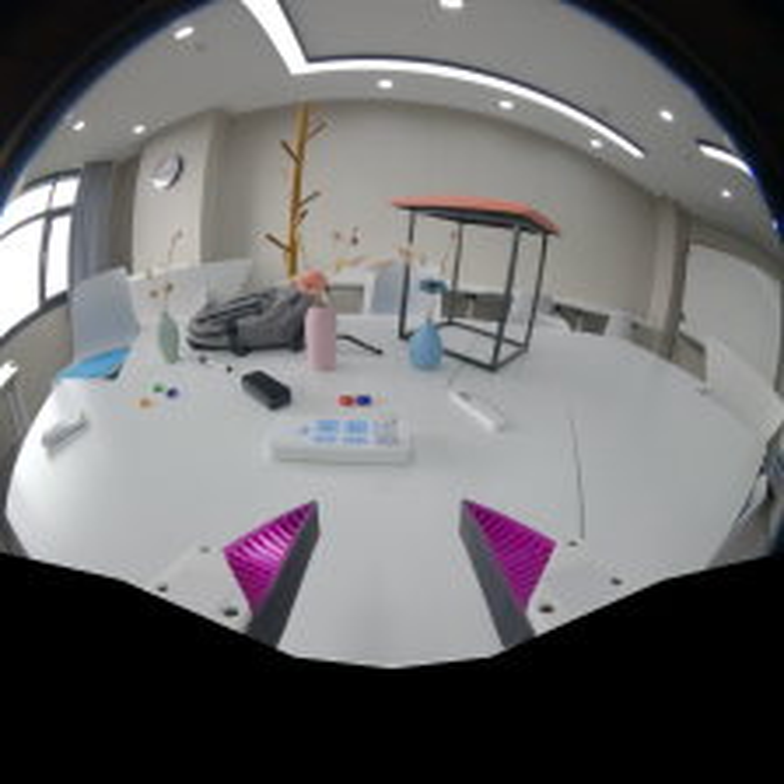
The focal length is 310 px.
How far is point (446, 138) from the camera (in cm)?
222.1
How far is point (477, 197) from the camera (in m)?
0.641
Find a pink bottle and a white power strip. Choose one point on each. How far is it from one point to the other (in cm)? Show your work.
Pink bottle: pixel (320, 323), depth ≈ 68.3 cm
White power strip: pixel (323, 439), depth ≈ 44.2 cm
Difference in the image plane ≈ 23.6 cm
Depth difference = 68.3 − 44.2 = 24.1 cm
Distance = √(difference in the image plane² + depth difference²) = √(23.6² + 24.1²) = 33.7 cm
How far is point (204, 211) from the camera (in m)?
2.116
